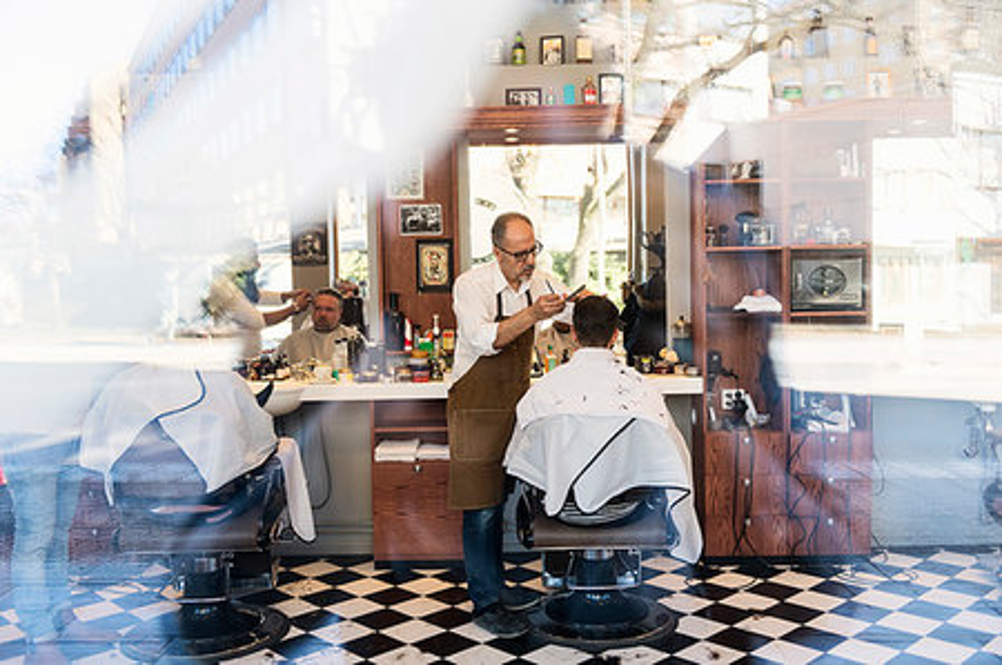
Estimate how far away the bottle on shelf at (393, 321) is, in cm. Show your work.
Edge pixels: (394, 292), (394, 351)
Physical size ≈ 19.4 cm
Size in the image = 351 - 292 = 59 px
Focal length ≈ 900 px
Depth = focal length * physical size / size in the image = 900 * 19.4 / 59 = 295.9 cm
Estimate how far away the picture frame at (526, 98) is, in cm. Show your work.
Edge pixels: (505, 96), (542, 96)
Physical size ≈ 11.6 cm
Size in the image = 542 - 505 = 37 px
Depth = focal length * physical size / size in the image = 900 * 11.6 / 37 = 282.2 cm
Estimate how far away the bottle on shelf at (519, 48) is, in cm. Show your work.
Edge pixels: (518, 31), (518, 65)
Physical size ≈ 9.2 cm
Size in the image = 65 - 31 = 34 px
Depth = focal length * physical size / size in the image = 900 * 9.2 / 34 = 243.5 cm
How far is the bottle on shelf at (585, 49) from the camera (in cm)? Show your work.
Edge pixels: (584, 35), (584, 63)
Physical size ≈ 7.4 cm
Size in the image = 63 - 35 = 28 px
Depth = focal length * physical size / size in the image = 900 * 7.4 / 28 = 237.9 cm
